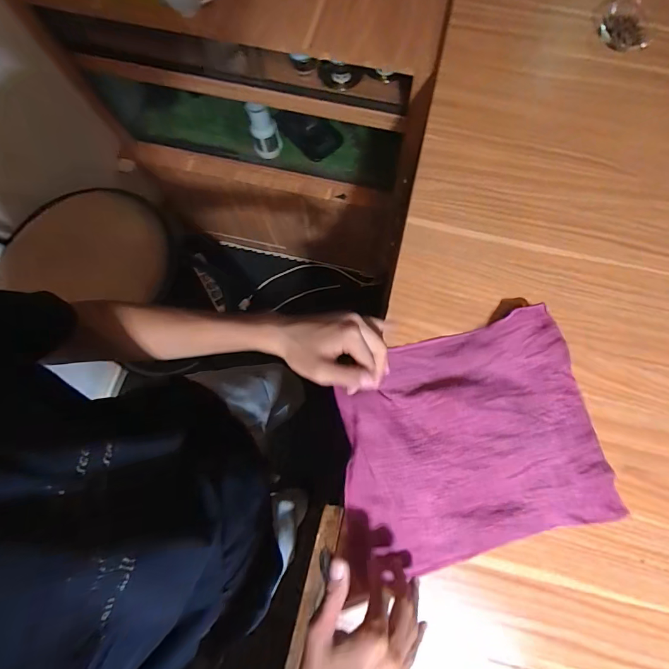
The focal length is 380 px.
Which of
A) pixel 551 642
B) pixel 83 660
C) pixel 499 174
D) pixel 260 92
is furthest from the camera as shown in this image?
pixel 260 92

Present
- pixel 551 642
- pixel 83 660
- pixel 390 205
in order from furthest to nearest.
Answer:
pixel 390 205 > pixel 551 642 > pixel 83 660

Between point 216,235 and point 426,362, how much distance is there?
1.348m

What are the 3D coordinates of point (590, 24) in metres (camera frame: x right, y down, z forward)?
(0.497, -0.600, 0.670)

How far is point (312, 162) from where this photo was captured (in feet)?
3.802

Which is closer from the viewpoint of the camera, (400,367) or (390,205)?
(400,367)

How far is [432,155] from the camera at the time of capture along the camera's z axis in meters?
0.608

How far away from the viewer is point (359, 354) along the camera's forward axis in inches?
16.49

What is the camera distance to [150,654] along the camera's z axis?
368mm

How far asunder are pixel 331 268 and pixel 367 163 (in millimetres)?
552

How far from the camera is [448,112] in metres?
0.624

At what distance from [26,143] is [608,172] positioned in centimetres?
143.4

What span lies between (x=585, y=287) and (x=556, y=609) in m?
0.425

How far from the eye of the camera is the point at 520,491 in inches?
19.15

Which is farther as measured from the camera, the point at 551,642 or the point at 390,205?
the point at 390,205

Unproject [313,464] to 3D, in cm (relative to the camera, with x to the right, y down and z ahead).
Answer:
(-7.3, 48.3, 150.2)

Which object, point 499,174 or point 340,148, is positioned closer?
point 499,174

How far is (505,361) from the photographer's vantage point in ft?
1.688

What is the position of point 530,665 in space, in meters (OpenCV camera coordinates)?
(0.229, 0.380, 0.459)

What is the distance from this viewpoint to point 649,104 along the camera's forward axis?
0.631 m

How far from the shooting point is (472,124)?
0.618 m

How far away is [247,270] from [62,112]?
2.718 ft

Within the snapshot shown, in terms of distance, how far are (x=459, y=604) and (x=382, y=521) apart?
0.128 metres
